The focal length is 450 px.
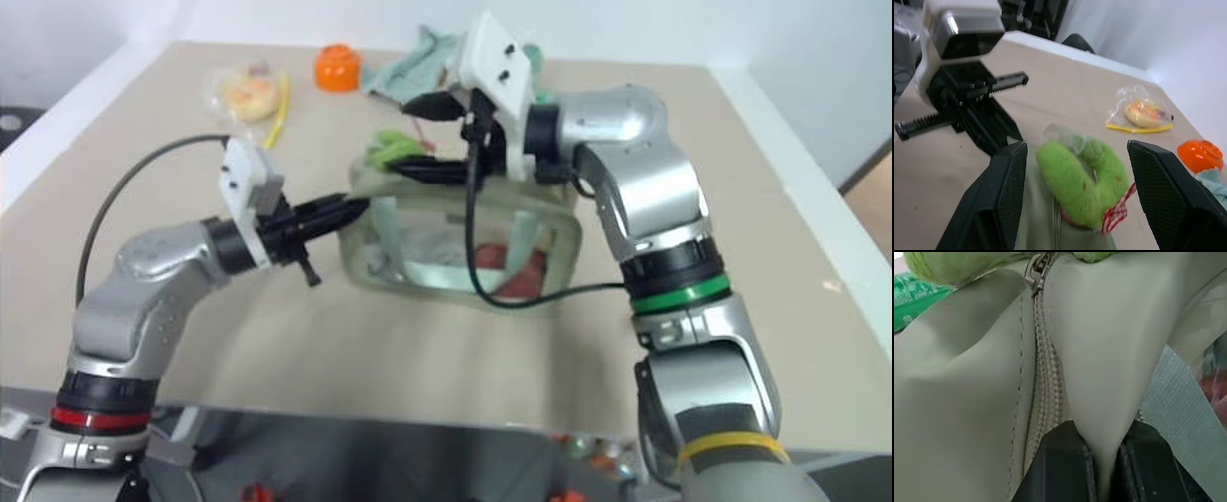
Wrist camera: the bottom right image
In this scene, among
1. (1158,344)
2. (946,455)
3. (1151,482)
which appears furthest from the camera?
(946,455)

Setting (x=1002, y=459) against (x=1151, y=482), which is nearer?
(x=1151, y=482)

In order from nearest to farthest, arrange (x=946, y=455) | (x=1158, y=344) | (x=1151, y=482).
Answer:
(x=1151, y=482) → (x=1158, y=344) → (x=946, y=455)

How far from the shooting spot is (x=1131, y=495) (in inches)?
2.62

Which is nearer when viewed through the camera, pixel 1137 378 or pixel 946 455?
pixel 1137 378

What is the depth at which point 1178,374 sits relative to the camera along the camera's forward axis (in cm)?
10.6

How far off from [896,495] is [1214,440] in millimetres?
87

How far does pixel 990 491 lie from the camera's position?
11.5 centimetres

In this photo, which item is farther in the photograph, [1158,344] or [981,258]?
[981,258]

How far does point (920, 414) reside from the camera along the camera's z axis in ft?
0.374

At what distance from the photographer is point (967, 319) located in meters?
0.124

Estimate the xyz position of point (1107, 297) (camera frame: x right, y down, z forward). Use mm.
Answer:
(10, -17, 98)

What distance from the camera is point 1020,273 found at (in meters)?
0.120

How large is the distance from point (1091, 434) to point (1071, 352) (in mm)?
21

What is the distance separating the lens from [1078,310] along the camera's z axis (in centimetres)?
9.9

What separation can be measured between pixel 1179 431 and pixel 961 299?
0.069 metres

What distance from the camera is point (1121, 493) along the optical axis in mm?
70

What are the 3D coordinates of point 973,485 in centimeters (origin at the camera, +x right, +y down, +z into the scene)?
(-2.2, 2.8, 11.5)

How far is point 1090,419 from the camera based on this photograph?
85 millimetres

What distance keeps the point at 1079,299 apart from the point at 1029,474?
1.78 inches

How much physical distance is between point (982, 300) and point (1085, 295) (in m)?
0.037

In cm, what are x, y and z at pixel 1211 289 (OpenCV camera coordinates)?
(4.0, -2.4, 12.3)

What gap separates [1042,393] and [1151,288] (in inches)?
1.33
